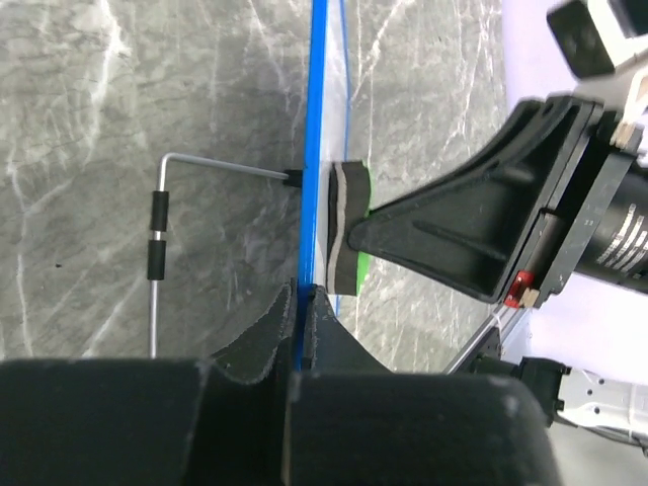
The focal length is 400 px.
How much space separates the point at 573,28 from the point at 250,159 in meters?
0.22

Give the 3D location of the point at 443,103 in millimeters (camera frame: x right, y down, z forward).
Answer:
(160, -186, 518)

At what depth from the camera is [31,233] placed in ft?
0.69

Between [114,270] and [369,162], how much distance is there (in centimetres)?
26.6

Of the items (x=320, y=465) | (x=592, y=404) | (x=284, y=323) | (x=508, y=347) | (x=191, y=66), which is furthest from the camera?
(x=508, y=347)

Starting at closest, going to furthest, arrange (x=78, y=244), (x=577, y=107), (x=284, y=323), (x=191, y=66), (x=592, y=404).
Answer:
(x=284, y=323) → (x=577, y=107) → (x=78, y=244) → (x=191, y=66) → (x=592, y=404)

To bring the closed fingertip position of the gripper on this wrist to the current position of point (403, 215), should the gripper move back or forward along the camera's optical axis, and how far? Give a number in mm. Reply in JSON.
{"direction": "forward", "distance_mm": 54}

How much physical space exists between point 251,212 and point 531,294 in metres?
0.21

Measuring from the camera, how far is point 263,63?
0.31m

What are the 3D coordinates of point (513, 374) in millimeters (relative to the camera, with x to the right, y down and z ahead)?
(284, 191, 584)

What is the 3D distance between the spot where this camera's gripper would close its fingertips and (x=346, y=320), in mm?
265

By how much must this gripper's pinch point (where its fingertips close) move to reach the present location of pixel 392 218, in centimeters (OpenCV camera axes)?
(4.2, -3.2, 5.5)

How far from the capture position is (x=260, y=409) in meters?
0.05

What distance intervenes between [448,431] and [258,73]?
32.1cm

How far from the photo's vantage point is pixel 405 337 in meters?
0.49

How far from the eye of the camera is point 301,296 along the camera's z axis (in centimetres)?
13.6

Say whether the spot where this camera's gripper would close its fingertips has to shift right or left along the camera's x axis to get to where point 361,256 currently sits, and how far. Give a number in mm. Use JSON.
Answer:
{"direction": "right", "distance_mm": 27}

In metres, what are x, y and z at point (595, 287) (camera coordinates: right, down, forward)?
(0.520, 0.079, 0.747)

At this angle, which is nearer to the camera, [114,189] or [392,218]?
[392,218]

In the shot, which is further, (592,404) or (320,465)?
(592,404)

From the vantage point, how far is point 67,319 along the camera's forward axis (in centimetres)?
22.6

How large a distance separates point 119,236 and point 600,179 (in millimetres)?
255

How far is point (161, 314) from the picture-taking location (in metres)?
0.27

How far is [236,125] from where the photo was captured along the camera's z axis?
297 millimetres

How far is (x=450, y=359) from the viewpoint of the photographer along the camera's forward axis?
584mm

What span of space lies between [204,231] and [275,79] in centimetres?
13.8
